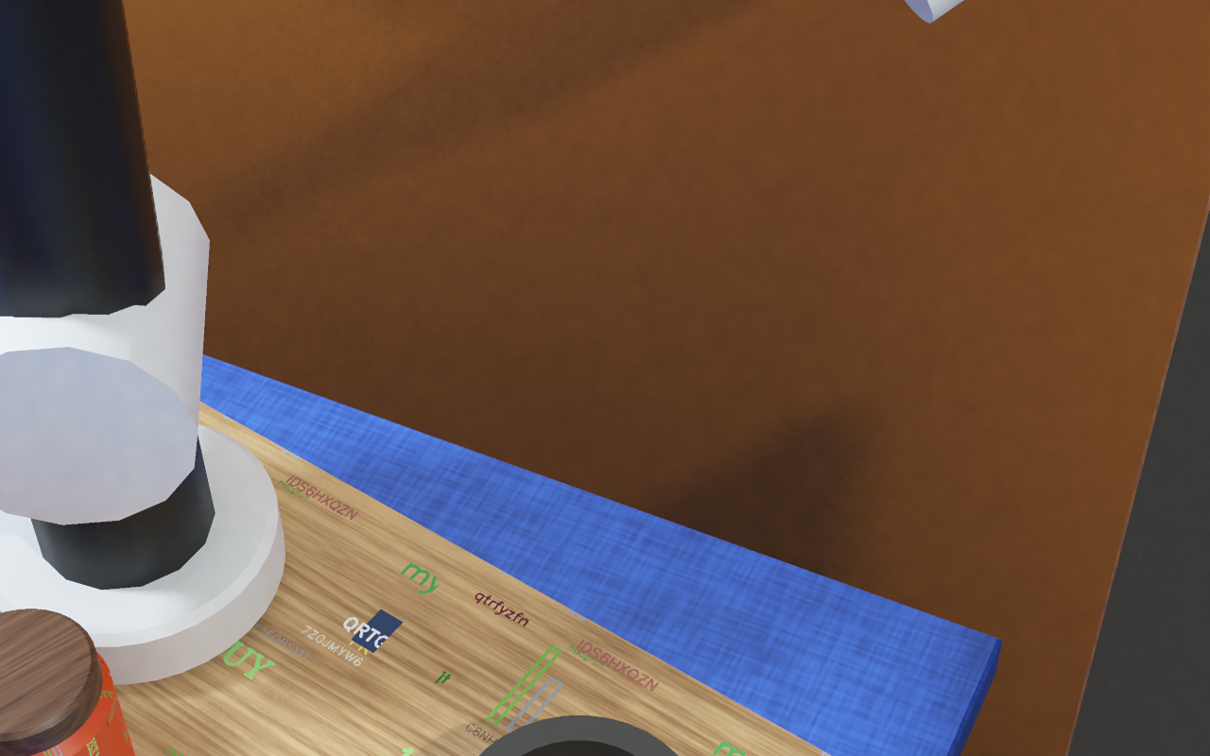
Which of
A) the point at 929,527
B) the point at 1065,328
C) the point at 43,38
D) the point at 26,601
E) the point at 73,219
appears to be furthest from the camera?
the point at 929,527

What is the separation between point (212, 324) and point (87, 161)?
83.6cm

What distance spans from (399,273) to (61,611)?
1.874ft

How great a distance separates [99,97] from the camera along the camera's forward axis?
735mm

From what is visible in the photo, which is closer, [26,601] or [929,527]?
[26,601]

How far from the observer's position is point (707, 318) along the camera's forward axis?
52.23 inches

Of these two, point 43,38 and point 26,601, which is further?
point 26,601

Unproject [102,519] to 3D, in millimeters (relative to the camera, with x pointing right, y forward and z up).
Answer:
(-203, 848, -57)

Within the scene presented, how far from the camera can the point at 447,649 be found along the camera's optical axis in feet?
3.032

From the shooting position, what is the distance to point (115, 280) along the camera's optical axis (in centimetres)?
79.1

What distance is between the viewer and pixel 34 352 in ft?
2.554

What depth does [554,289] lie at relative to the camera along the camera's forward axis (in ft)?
4.506

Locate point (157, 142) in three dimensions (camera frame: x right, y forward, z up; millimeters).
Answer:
(-311, 1457, 164)

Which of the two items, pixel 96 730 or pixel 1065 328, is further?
pixel 1065 328

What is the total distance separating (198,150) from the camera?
1.443 m

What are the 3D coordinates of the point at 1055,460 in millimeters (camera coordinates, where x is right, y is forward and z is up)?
(274, 1273, -50)

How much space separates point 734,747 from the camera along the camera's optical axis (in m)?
0.887

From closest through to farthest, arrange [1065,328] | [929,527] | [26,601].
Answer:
1. [26,601]
2. [1065,328]
3. [929,527]

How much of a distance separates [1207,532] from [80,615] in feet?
3.911

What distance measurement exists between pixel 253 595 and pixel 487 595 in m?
0.104

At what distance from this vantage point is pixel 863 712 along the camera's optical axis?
89.9 centimetres

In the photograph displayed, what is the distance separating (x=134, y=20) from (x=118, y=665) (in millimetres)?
610

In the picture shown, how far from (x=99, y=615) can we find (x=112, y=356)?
16.0 centimetres
